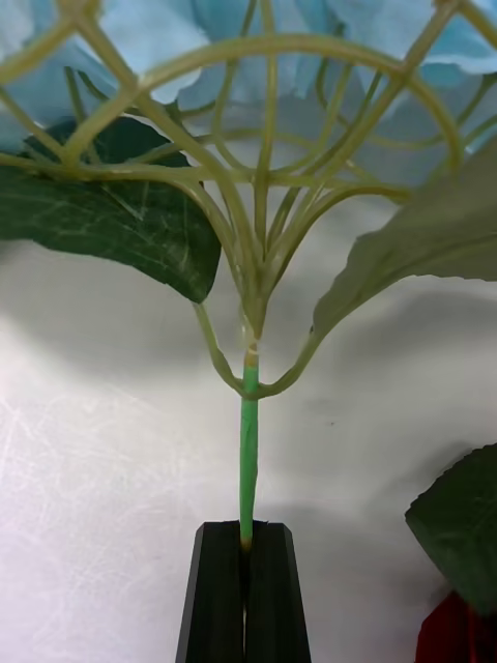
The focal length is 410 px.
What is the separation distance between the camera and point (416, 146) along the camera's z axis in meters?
0.108

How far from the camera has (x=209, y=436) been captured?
0.415ft

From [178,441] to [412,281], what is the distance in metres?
0.085

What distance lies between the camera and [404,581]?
0.420 feet

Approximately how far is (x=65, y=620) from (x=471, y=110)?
0.203 metres

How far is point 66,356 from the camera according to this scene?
12.7cm

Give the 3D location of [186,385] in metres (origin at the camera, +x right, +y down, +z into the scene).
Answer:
(-0.018, 0.017, 0.125)

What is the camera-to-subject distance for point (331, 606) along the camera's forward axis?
0.431 ft

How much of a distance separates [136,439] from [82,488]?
26 millimetres

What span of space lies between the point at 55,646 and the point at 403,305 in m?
0.167

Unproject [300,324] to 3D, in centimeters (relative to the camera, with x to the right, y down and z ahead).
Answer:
(1.6, -0.2, 11.9)

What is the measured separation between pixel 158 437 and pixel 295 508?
4.8cm

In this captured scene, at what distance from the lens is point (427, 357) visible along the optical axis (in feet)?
0.386

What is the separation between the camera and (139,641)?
140mm

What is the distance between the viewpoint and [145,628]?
13.9 centimetres

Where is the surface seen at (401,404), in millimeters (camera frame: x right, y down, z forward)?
(46, 22, 120)

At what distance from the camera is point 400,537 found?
126 millimetres

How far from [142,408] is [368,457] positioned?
2.80 inches
